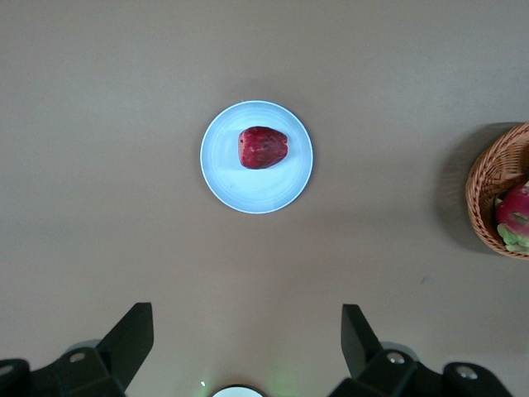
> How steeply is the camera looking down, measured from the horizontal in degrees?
78
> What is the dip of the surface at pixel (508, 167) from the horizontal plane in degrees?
9
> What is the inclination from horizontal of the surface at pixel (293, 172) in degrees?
16
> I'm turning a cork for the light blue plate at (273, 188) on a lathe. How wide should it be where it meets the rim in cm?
18.6
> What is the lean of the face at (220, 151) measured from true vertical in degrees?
77
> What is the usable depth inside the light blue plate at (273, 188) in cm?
1.6
